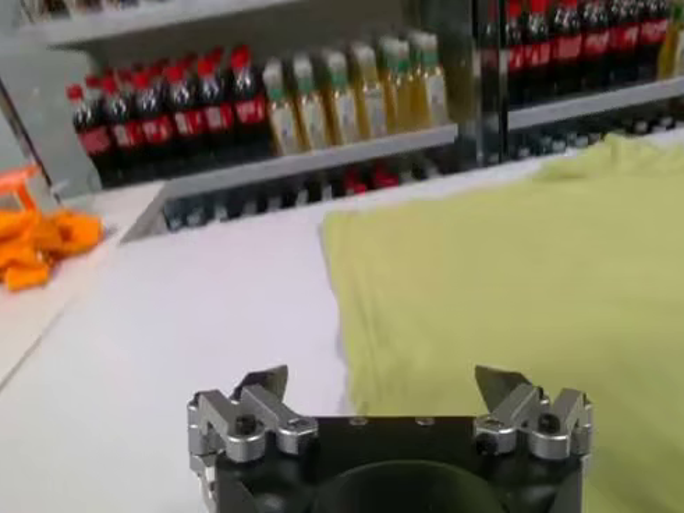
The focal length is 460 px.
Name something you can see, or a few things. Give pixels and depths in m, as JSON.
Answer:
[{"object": "shirt", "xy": [577, 265], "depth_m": 0.350}]

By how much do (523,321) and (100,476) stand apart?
27.5 cm

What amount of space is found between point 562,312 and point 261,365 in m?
0.209

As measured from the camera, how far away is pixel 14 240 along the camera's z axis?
0.526m

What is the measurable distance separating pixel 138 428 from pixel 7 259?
13.12 inches

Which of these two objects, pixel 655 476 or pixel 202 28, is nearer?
pixel 655 476

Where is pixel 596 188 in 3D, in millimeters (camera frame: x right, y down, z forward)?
(254, -67, 449)

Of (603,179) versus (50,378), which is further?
(603,179)

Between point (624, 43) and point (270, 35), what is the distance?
2.330ft

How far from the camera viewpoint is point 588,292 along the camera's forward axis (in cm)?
32.2

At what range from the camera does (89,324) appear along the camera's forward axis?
39.2 cm

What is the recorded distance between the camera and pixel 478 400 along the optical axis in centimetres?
25.9

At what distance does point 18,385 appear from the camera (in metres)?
0.337

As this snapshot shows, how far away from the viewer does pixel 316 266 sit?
41.0 centimetres

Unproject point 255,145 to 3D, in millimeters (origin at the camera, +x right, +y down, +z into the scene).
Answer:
(-160, -206, 863)

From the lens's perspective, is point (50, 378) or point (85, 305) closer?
point (50, 378)

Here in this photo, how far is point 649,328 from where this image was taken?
282 millimetres

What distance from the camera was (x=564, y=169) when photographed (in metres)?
0.494
